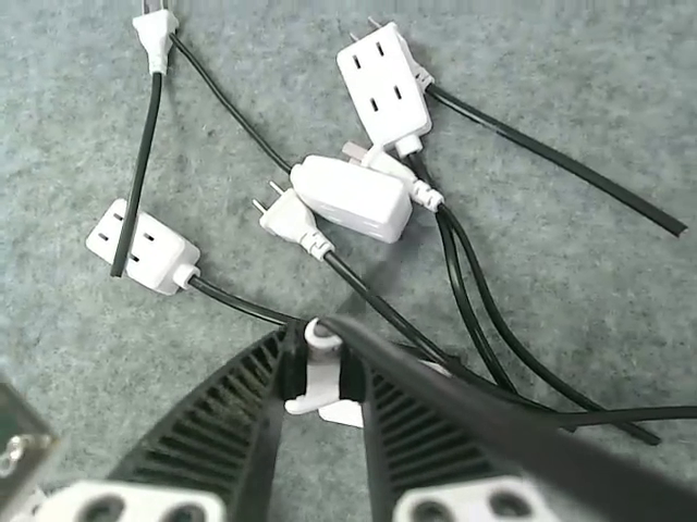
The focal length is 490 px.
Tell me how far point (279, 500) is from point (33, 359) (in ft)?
0.495

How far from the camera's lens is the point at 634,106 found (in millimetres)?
220

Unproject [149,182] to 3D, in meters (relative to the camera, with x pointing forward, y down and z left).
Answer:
(0.268, -0.043, 0.114)

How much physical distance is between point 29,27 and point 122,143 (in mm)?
135

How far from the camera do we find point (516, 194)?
22.1cm

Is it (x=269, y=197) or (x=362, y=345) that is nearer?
(x=362, y=345)

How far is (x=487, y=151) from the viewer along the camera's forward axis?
0.230m

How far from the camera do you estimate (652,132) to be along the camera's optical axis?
0.215m

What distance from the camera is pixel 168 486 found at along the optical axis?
0.078 metres

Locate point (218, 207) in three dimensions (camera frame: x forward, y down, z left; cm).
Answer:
(25.3, -2.8, 7.3)

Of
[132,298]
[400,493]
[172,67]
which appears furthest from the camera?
[172,67]

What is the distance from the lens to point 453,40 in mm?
250

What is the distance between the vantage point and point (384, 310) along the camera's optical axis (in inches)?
7.83

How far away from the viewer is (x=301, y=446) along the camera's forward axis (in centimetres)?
21.1

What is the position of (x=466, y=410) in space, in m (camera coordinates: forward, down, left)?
(0.093, 0.028, -0.020)

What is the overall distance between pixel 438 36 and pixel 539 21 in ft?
0.162

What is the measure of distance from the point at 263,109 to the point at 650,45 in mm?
191

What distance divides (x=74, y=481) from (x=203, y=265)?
0.116 metres

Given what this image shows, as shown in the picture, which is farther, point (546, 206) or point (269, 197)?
point (269, 197)

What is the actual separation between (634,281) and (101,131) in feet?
0.941

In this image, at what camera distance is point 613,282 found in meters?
0.201

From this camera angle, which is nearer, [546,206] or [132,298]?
[546,206]

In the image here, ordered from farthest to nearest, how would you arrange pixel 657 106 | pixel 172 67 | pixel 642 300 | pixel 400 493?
pixel 172 67 → pixel 657 106 → pixel 642 300 → pixel 400 493
